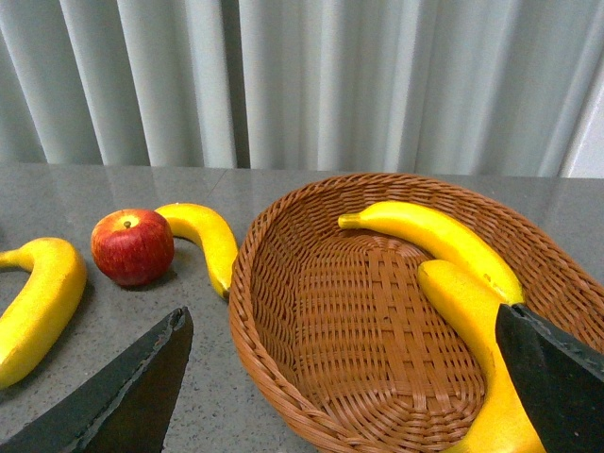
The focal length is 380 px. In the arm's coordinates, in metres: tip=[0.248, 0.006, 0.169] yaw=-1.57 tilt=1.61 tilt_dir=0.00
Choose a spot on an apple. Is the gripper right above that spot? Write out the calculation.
Apple: pixel (130, 240)
Spot straight below the gripper: below the image
Gap right in the image: about -0.160 m
Gap up in the image: about 0.207 m
Image right, in the arm's axes = (cos(yaw), sin(yaw)) = (cos(-1.57), sin(-1.57)) = (0.001, -1.000)
Image up, in the arm's axes = (-sin(yaw), cos(yaw)) = (1.000, 0.001)
Move = gap right * image right + gap up * image up = -0.160 * (0.001, -1.000) + 0.207 * (1.000, 0.001) = (0.207, 0.160) m
New position = tip + move = (0.248, 0.006) + (0.207, 0.160) = (0.455, 0.166) m
Distance to move = sqrt(0.207^2 + 0.160^2) = 0.262 m
Lined up (within 0.02 m)? 0.262 >= 0.02, so no
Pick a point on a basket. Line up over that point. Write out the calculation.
Basket: pixel (343, 343)
Spot straight below the gripper: below the image
Gap right in the image: about 0.019 m
Gap up in the image: about 0.132 m
Image right, in the arm's axes = (cos(yaw), sin(yaw)) = (cos(-1.57), sin(-1.57)) = (0.001, -1.000)
Image up, in the arm's axes = (-sin(yaw), cos(yaw)) = (1.000, 0.001)
Move = gap right * image right + gap up * image up = 0.019 * (0.001, -1.000) + 0.132 * (1.000, 0.001) = (0.132, -0.019) m
New position = tip + move = (0.248, 0.006) + (0.132, -0.019) = (0.380, -0.013) m
Distance to move = sqrt(0.132^2 + (-0.019)^2) = 0.133 m
Lined up before moving (within 0.02 m)? 0.133 >= 0.02, so no
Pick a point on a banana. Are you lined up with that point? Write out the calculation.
Banana: pixel (32, 323)
Spot straight below the gripper: below the image
Gap right in the image: about -0.208 m
Gap up in the image: about 0.130 m
Image right, in the arm's axes = (cos(yaw), sin(yaw)) = (cos(-1.57), sin(-1.57)) = (0.001, -1.000)
Image up, in the arm's axes = (-sin(yaw), cos(yaw)) = (1.000, 0.001)
Move = gap right * image right + gap up * image up = -0.208 * (0.001, -1.000) + 0.130 * (1.000, 0.001) = (0.130, 0.208) m
New position = tip + move = (0.248, 0.006) + (0.130, 0.208) = (0.378, 0.214) m
Distance to move = sqrt(0.130^2 + 0.208^2) = 0.245 m
Lined up (within 0.02 m)? 0.245 >= 0.02, so no
